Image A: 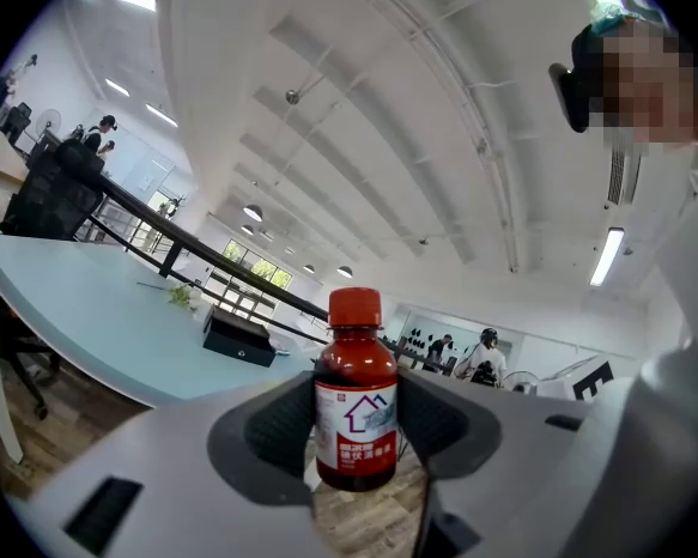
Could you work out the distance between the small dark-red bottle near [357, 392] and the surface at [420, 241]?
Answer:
roughly 3.62 m
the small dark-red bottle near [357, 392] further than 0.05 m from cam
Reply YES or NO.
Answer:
YES
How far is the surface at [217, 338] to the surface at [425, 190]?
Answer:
roughly 3.45 m
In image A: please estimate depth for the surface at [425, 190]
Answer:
roughly 2.88 m
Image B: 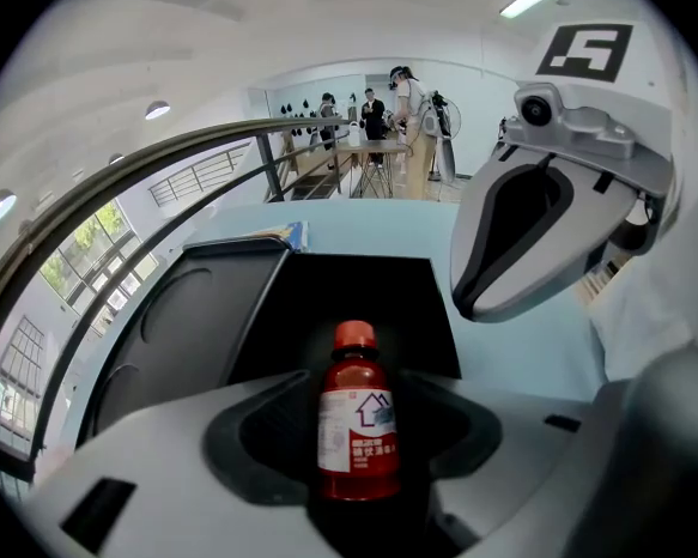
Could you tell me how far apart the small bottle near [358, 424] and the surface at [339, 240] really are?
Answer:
roughly 0.25 m
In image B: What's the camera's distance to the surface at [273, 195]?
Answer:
roughly 0.94 m
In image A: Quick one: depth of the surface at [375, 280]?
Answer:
roughly 6.27 m
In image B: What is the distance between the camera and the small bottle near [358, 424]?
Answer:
roughly 0.07 m
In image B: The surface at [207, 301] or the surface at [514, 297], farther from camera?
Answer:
the surface at [207, 301]
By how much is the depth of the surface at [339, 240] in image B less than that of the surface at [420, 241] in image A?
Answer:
3.04 m
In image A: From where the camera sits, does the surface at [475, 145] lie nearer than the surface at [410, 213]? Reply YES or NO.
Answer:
YES
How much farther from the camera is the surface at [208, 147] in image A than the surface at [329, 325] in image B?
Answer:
2.63 m
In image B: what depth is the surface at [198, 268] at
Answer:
roughly 0.15 m
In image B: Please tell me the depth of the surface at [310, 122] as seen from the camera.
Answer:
roughly 1.18 m
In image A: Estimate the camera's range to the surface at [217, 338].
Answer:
roughly 0.47 m
